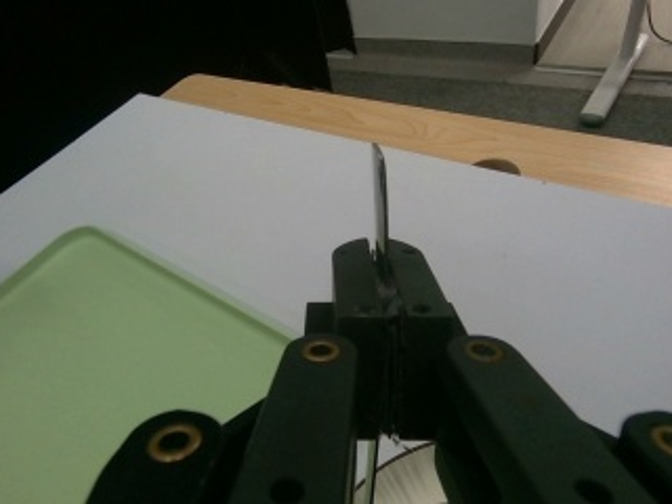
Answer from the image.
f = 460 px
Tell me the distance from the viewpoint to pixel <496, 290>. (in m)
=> Roughly 0.323 meters from the viewpoint.
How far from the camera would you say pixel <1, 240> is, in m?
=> Around 0.513 meters.
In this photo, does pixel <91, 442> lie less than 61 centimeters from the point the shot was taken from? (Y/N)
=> Y.
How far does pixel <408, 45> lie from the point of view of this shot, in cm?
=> The depth is 180.7 centimeters.
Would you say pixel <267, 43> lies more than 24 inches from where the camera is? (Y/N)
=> Y.
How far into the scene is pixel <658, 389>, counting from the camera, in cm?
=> Roughly 25.8 centimeters from the viewpoint.
